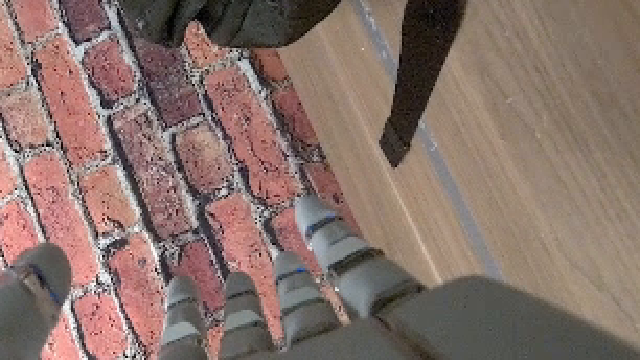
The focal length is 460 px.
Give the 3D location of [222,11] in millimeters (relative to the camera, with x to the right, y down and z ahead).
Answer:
(-69, -107, 333)

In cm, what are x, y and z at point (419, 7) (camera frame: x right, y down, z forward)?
(4.3, -7.7, 27.1)

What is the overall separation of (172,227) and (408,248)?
0.905ft

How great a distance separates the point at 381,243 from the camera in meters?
0.558

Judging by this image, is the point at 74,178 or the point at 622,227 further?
the point at 74,178

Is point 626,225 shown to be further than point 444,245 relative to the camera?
No

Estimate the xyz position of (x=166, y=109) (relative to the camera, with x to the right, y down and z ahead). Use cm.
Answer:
(-20.5, -8.8, 61.0)

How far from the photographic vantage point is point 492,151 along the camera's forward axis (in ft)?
1.015

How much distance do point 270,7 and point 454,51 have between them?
0.104 metres

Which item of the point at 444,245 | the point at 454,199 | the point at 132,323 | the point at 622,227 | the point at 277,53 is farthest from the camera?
the point at 277,53

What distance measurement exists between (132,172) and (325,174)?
0.248 metres

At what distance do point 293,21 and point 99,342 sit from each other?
44.1 centimetres

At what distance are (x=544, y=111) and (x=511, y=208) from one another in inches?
2.75

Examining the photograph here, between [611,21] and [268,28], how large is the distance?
16.3cm

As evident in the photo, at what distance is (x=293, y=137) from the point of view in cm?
62.5

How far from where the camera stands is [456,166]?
1.143 feet

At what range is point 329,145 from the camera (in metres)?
0.595

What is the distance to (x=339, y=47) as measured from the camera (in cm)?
45.3

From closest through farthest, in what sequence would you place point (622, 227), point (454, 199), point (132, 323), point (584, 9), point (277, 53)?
point (584, 9) < point (622, 227) < point (454, 199) < point (132, 323) < point (277, 53)

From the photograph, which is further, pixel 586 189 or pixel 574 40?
pixel 586 189

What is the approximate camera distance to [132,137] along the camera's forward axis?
0.593 metres

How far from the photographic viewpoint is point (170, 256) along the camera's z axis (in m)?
0.560

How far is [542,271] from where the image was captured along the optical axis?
1.014 feet
